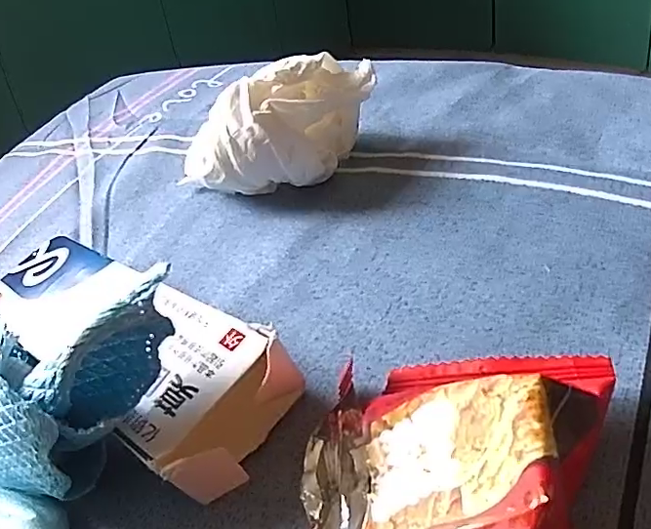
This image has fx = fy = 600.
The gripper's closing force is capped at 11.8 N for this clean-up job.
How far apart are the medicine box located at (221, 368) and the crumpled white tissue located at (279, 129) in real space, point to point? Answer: ~105 mm
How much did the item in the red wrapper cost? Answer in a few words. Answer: Can't tell from the photo.
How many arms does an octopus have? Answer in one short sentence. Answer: An octopus has eight arms.
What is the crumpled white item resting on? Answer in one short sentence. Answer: The crumpled white item is resting on a grey-blue surface with white lines.
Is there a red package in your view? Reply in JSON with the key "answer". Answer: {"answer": "yes"}
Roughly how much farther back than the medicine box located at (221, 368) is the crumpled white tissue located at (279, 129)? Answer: ~77 mm
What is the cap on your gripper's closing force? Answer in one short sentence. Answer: Closing force is capped at 11.8 N.
